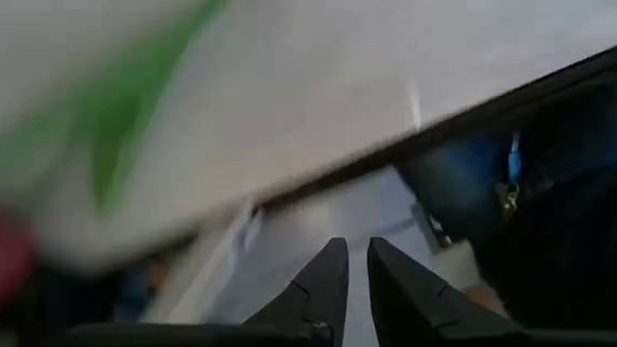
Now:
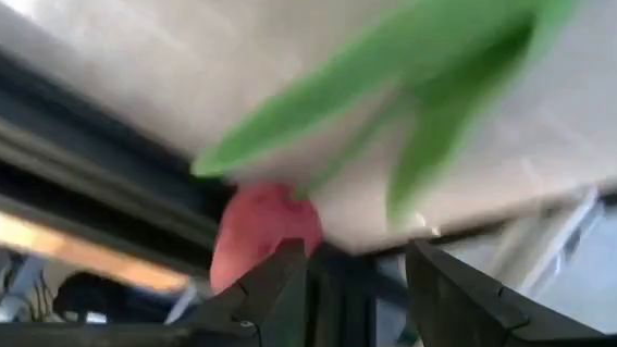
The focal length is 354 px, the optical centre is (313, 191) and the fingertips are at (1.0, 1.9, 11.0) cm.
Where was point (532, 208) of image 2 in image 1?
[218, 214]
